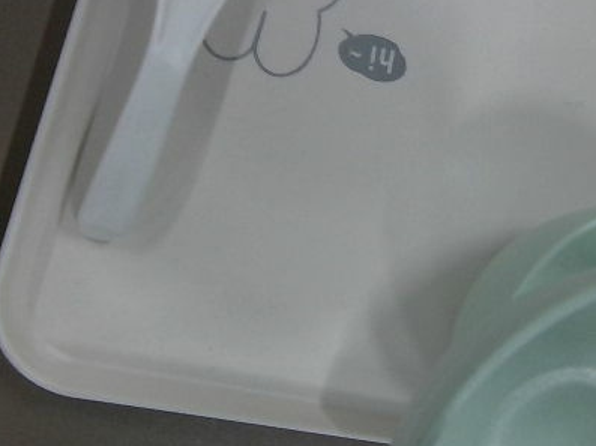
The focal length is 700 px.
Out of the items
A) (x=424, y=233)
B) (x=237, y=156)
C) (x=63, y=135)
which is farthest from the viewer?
(x=424, y=233)

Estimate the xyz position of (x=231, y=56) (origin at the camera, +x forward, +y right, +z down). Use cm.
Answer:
(24.0, -2.3, -5.8)

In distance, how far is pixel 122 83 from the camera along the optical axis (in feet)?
0.723

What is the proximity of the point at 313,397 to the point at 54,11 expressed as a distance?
0.168 m

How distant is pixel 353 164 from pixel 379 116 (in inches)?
0.82

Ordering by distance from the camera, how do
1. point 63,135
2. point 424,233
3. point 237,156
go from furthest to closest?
point 424,233, point 237,156, point 63,135

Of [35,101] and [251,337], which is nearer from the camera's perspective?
[35,101]

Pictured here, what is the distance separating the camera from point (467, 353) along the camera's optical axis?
0.177 metres

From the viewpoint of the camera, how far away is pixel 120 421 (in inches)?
10.03

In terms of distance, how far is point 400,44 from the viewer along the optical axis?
25.9 centimetres

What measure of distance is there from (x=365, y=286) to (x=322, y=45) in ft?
0.308

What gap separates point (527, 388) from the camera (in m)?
0.213

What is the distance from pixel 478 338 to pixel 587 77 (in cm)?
16.1

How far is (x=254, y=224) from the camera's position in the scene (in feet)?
0.837

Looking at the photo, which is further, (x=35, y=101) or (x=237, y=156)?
(x=237, y=156)

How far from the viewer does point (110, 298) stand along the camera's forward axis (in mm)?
244

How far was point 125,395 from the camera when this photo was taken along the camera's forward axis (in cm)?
24.5

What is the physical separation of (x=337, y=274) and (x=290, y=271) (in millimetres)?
19

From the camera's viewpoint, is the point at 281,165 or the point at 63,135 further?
the point at 281,165

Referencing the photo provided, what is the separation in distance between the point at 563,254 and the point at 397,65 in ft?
0.301

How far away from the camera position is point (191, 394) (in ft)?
0.839

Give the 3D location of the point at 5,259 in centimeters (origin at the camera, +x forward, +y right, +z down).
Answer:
(22.4, -9.2, 1.1)

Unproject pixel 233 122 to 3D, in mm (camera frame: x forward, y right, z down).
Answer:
(245, -23, -36)
